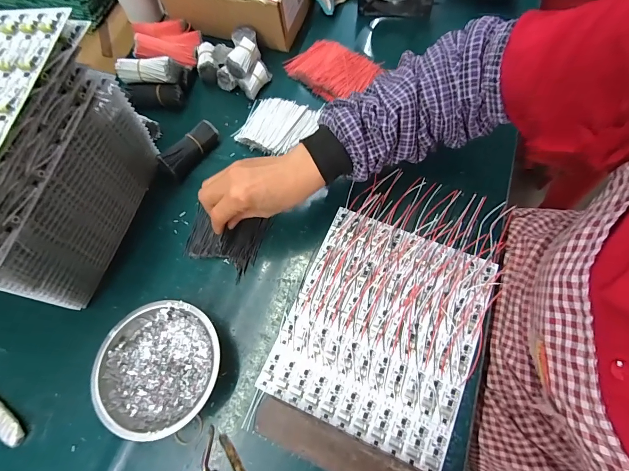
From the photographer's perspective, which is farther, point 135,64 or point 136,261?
point 135,64

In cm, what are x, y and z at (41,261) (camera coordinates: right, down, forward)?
(-27.3, 2.6, 32.7)

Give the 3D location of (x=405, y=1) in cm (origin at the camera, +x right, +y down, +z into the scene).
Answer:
(15.2, -39.1, 54.7)

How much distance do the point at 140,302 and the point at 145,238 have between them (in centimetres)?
9.0

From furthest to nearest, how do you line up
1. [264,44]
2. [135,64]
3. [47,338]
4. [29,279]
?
[264,44], [135,64], [47,338], [29,279]

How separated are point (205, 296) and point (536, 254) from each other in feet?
1.396

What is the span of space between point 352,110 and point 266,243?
0.188 m

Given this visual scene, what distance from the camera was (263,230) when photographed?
41.6cm

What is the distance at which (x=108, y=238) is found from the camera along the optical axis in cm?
40.8

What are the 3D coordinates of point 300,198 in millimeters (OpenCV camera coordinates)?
(-15, -39, 348)

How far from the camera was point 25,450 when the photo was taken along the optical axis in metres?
0.338

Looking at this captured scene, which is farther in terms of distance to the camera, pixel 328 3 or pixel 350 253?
pixel 328 3

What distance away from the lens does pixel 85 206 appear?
1.193 ft

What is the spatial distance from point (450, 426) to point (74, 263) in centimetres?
43.4

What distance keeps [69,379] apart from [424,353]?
39.4 cm

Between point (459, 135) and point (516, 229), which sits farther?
point (516, 229)

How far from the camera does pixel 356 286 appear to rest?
1.257 feet

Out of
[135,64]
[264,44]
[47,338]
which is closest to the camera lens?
[47,338]

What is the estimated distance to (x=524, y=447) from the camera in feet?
1.298

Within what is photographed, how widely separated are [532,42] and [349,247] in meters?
0.252

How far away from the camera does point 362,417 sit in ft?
1.092

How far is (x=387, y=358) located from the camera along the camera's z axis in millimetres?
353

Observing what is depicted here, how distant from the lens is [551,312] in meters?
0.268
